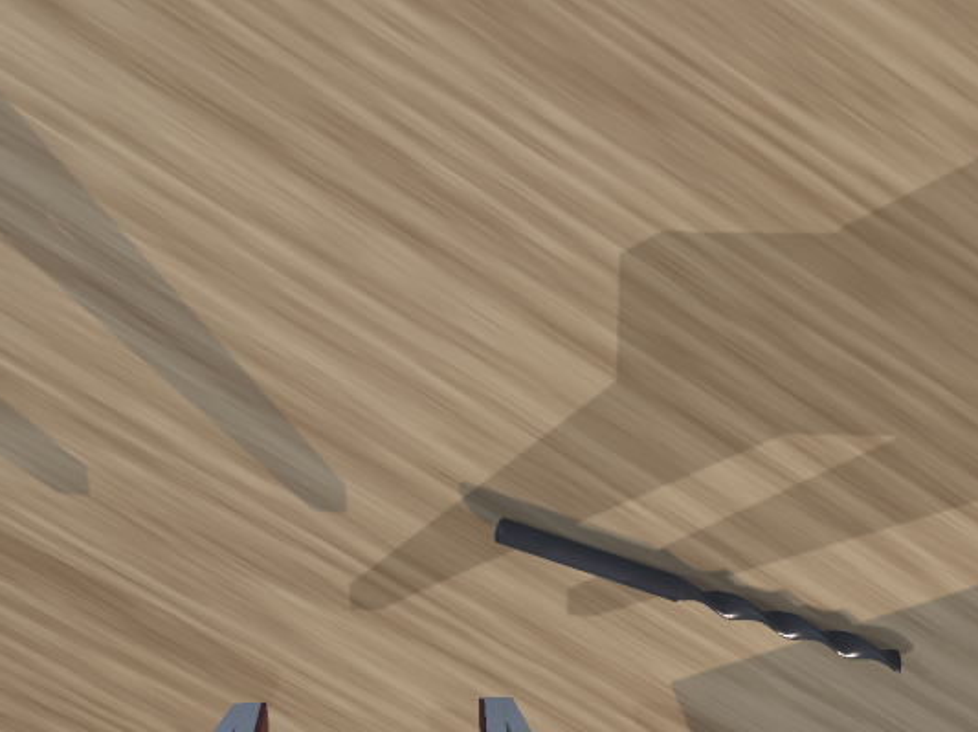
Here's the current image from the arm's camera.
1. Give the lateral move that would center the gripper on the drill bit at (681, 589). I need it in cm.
right: 4.0 centimeters
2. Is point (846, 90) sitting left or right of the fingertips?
right
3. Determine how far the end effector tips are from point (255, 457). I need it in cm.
3.5 centimeters
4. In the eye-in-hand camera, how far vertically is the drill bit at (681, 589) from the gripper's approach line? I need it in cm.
up: 1.2 centimeters
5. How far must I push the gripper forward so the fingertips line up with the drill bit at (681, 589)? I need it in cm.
0.9 centimeters
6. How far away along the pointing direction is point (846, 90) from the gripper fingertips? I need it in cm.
1.1 centimeters
